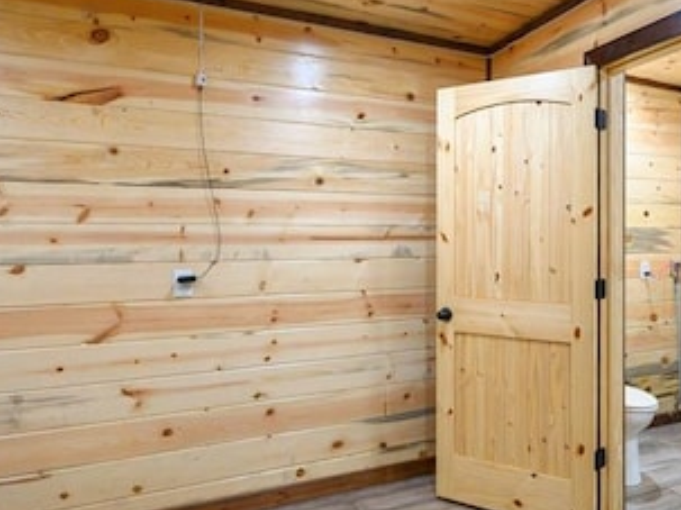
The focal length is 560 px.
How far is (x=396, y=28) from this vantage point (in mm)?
3052

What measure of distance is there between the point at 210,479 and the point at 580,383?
181cm

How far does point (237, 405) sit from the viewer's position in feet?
9.70

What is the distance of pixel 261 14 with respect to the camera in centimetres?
292

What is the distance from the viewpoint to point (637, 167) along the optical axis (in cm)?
355

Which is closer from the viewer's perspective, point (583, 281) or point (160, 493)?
point (583, 281)

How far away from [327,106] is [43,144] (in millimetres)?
1229

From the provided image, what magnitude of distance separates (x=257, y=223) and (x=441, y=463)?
60.2 inches

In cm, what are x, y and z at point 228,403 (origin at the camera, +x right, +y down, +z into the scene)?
(-49, 71, 295)

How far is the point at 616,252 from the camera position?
2273mm

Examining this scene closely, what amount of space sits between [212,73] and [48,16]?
0.65m

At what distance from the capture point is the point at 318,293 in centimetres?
305

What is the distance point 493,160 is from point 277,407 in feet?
5.37

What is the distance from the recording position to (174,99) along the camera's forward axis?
2.86 m

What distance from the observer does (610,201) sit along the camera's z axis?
7.42 ft

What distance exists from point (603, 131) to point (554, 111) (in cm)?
25

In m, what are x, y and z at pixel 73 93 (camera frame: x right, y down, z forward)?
(-1.10, -0.71, 2.77)

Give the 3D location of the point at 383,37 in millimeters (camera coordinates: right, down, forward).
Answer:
(261, -1197, 3074)

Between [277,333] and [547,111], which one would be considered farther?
[277,333]

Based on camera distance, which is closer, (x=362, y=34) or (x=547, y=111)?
(x=547, y=111)

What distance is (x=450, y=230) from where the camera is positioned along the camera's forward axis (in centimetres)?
281
